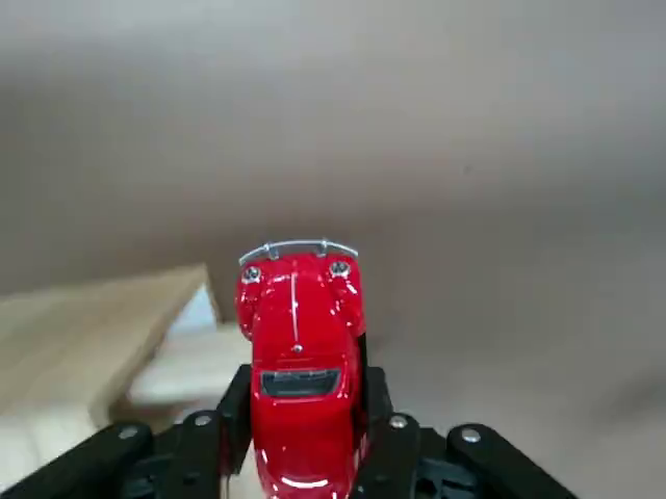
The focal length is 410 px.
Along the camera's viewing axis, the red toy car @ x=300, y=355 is 12 centimetres out.
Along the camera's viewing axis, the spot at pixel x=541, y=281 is 40 centimetres out.
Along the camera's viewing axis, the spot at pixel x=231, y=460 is 11 centimetres out.
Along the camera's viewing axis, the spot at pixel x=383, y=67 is 34 centimetres out.
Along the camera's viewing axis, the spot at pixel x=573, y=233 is 38 centimetres out.
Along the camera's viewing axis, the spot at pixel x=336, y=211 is 38 centimetres out.
